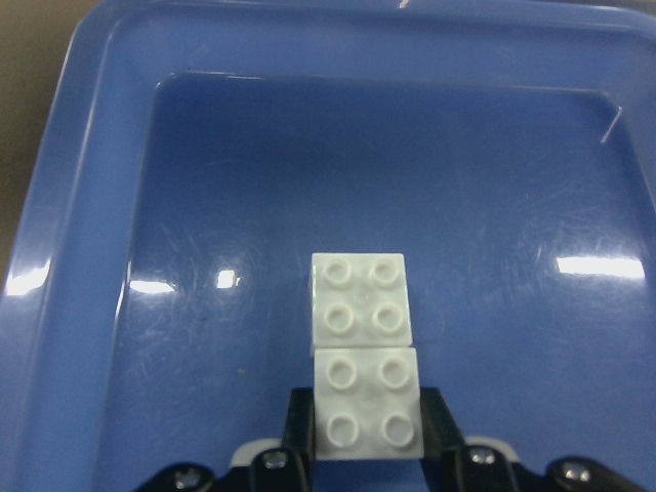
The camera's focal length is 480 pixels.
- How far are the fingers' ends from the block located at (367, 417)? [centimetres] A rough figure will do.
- 2 cm
